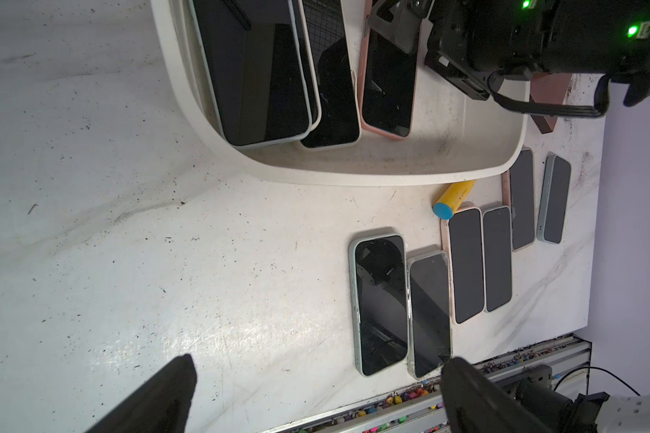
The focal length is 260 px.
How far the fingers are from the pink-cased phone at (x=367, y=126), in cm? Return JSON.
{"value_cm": 24.0}
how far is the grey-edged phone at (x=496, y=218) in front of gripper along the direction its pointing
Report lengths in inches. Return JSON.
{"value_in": 11.7}
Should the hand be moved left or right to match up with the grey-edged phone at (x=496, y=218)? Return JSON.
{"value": "right"}
